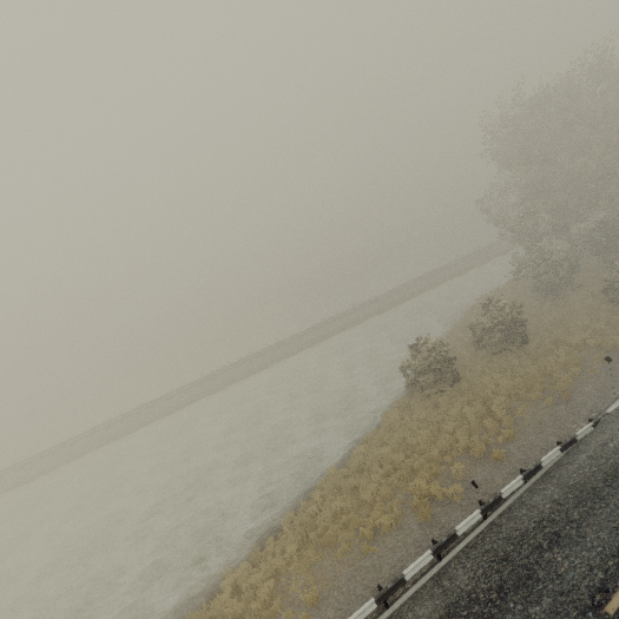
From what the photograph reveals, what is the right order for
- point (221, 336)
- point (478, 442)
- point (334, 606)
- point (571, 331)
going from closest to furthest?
point (334, 606), point (478, 442), point (571, 331), point (221, 336)

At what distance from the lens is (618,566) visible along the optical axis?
841 cm

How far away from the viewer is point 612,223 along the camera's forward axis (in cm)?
2556

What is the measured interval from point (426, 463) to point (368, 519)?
349 centimetres

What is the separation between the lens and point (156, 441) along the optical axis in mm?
30926

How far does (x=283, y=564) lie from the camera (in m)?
12.7

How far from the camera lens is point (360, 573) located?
37.2 feet

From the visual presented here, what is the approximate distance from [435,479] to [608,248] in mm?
22740

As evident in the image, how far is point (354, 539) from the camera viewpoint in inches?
501

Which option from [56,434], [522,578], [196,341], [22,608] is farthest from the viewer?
[196,341]

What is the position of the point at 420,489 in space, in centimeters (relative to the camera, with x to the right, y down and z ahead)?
(415, 675, 1352)

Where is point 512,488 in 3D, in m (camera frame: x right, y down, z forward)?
(6.51, 5.77, 11.43)

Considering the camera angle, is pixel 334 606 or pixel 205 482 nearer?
pixel 334 606

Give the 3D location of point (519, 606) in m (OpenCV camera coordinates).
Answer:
(5.06, 7.18, 8.47)

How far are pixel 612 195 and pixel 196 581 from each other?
108ft

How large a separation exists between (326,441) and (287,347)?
67.2 feet

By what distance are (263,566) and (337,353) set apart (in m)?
23.1

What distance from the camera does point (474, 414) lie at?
55.4ft

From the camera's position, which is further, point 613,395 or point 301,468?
point 301,468

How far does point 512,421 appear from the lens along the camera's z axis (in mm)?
15118

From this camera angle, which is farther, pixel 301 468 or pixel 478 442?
pixel 301 468

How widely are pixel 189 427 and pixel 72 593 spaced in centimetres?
1470
